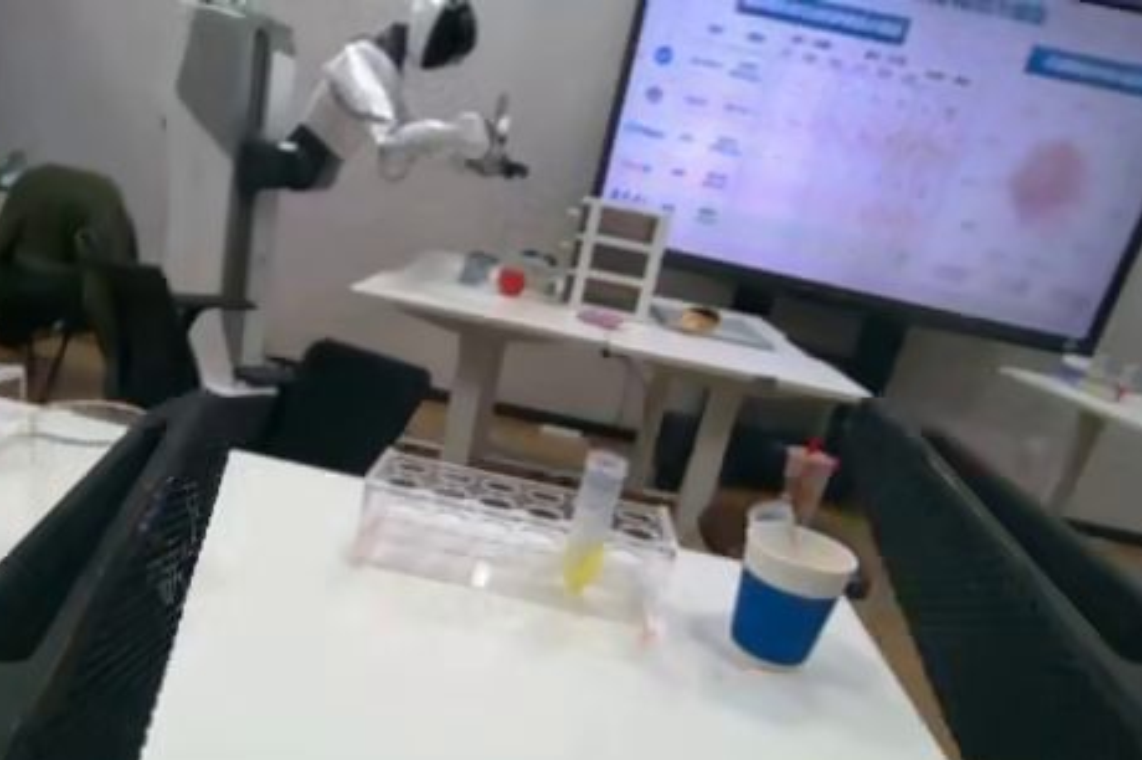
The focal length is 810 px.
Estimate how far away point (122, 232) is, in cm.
276.9
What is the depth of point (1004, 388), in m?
3.319
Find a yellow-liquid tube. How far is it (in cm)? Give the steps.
Location: (594, 527)
Opposite edges: (571, 589), (609, 453)
Apparent size = sqrt((609 - 571)^2 + (589 - 453)^2) = 141 px
Real size ≈ 10.9 cm
Depth = focal length * real size / apparent size = 810 * 10.9 / 141 = 62.6 cm
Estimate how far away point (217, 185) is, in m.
2.170
